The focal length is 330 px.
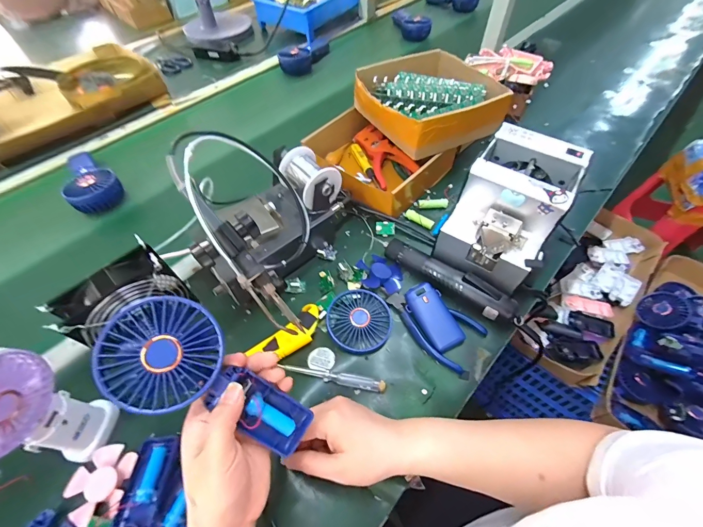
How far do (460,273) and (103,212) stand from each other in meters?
0.603

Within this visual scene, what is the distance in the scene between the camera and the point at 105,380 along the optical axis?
242 mm

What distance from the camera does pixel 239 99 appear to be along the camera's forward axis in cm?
86.7

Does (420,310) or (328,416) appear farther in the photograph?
(420,310)

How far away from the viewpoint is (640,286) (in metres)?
0.797

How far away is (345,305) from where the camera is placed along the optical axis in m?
0.452

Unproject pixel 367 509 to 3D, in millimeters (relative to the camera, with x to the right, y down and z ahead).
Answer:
(17, 253, 339)

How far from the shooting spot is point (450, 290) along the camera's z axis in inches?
18.22

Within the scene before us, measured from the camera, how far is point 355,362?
16.59 inches

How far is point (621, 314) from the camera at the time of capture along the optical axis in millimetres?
755

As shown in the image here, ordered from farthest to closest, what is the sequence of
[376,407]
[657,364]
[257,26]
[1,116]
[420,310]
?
[257,26]
[1,116]
[657,364]
[420,310]
[376,407]

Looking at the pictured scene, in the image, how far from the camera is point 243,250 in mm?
327

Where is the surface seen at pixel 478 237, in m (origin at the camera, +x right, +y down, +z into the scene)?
(0.167, -0.034, 0.434)

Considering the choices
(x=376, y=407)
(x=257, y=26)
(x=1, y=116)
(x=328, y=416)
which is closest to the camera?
(x=328, y=416)

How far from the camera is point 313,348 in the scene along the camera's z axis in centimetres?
43.9

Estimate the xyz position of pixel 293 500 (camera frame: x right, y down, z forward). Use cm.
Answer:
(-6.0, 24.4, 33.9)

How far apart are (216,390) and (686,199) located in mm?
1331

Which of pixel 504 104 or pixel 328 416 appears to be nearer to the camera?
pixel 328 416

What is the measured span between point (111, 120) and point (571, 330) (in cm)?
113.6

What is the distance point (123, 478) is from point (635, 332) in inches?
36.73

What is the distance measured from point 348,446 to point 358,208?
0.353 meters

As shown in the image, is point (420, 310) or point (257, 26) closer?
point (420, 310)

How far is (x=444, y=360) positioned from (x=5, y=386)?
43.0cm
